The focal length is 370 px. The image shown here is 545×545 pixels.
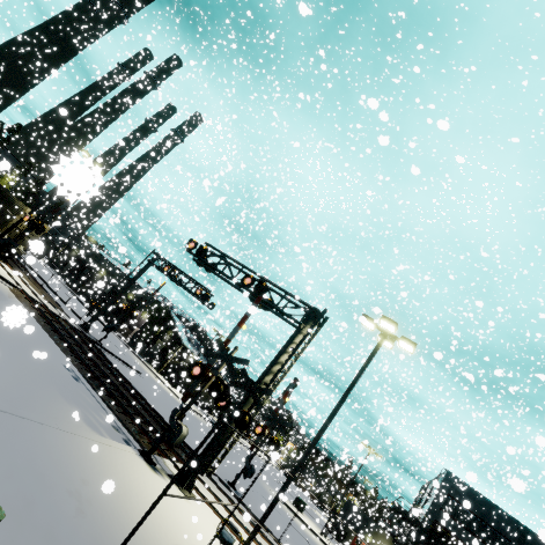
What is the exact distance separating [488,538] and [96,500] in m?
52.5

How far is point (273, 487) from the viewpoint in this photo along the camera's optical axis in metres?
47.6

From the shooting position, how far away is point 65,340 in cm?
2042

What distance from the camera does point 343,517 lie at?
5471 centimetres

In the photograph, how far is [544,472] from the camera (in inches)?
651

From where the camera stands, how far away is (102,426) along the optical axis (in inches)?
547

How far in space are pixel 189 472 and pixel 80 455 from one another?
595 cm

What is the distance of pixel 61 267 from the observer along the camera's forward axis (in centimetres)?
6775

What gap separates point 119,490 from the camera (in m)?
9.59

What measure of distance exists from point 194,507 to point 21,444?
7997 millimetres

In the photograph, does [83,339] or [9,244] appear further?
[83,339]

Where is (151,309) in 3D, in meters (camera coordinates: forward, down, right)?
(58.93, 5.76, -19.73)

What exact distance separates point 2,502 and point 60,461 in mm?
2769

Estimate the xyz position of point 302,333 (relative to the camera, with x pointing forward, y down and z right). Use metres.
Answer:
(16.59, 2.63, 1.26)

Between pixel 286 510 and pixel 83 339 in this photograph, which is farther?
pixel 286 510

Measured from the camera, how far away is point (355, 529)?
177ft

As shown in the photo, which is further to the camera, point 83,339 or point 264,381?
point 83,339

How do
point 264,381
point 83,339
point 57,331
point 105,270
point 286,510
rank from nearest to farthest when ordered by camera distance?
point 264,381, point 57,331, point 83,339, point 286,510, point 105,270

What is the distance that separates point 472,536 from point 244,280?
46.7m

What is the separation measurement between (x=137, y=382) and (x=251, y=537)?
20.9 m

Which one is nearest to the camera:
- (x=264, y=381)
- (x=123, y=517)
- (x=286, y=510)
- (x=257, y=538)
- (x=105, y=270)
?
(x=123, y=517)

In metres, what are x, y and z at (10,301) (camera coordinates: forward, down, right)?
(19.32, 1.51, -14.19)

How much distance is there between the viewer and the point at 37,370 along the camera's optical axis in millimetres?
13254
